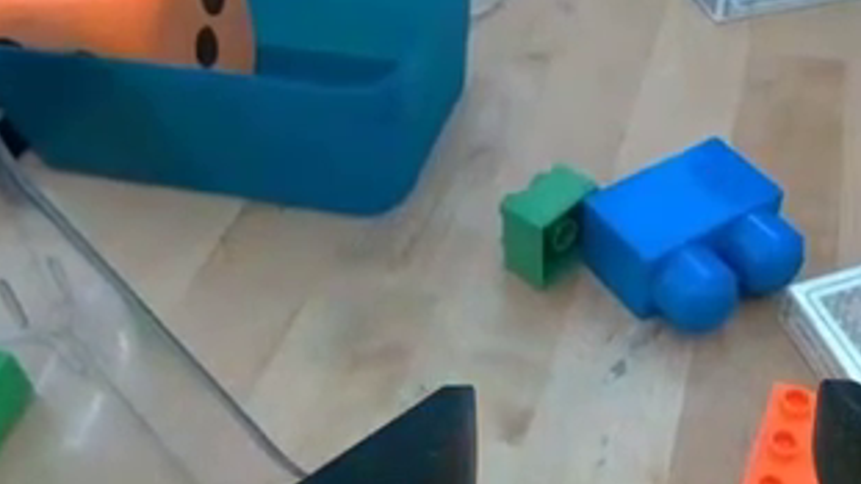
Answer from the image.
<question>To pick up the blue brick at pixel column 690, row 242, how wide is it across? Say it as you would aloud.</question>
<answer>Three inches</answer>
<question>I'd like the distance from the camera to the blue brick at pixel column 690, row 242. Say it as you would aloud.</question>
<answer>Twelve inches</answer>
